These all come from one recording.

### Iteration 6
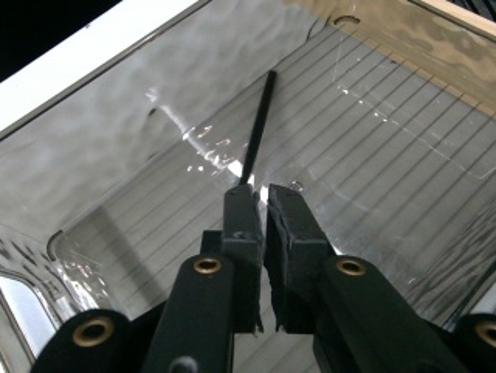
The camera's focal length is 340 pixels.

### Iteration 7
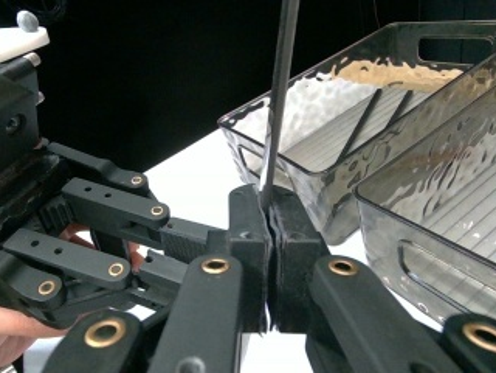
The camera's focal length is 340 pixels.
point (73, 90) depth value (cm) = 83.5
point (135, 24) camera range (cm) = 88.0
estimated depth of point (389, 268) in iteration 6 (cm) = 17.1
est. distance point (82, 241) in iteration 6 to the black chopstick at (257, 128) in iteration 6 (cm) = 12.4
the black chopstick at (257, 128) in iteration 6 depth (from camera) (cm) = 21.0
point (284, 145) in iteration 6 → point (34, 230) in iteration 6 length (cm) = 14.8
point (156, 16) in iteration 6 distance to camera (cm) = 26.3
